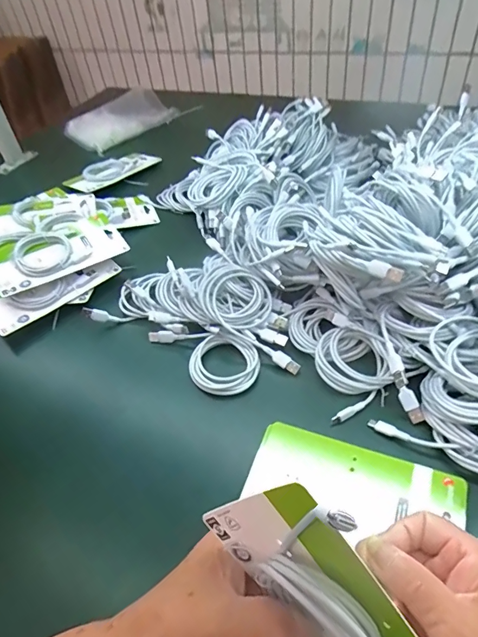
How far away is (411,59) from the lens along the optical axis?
3.884 ft

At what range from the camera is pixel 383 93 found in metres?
1.285

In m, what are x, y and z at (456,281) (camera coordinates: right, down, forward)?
(0.222, -0.037, 0.435)

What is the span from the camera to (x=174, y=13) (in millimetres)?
1200

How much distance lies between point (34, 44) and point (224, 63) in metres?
0.550

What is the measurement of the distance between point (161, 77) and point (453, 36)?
0.869 m

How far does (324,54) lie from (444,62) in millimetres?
331

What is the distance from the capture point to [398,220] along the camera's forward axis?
44.1 centimetres

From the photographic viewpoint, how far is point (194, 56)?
4.334ft

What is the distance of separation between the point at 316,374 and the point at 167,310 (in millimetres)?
210

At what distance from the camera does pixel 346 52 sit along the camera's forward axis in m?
1.229

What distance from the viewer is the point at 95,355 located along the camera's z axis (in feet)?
2.041

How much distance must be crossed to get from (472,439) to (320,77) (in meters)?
1.250

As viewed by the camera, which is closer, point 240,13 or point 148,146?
point 148,146

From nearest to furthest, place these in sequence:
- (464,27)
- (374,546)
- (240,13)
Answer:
(374,546) < (464,27) < (240,13)

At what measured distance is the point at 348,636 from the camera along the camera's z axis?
0.220 m

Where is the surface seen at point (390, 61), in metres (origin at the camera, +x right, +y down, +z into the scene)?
(0.431, -0.731, 1.211)

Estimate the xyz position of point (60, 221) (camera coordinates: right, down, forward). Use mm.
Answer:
(-283, -153, 674)

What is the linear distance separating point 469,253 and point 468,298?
0.153 feet

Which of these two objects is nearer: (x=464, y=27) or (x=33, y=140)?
(x=33, y=140)

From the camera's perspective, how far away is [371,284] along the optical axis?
1.509ft

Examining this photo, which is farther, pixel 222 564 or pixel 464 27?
pixel 464 27

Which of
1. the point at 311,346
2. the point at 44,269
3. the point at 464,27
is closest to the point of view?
the point at 311,346
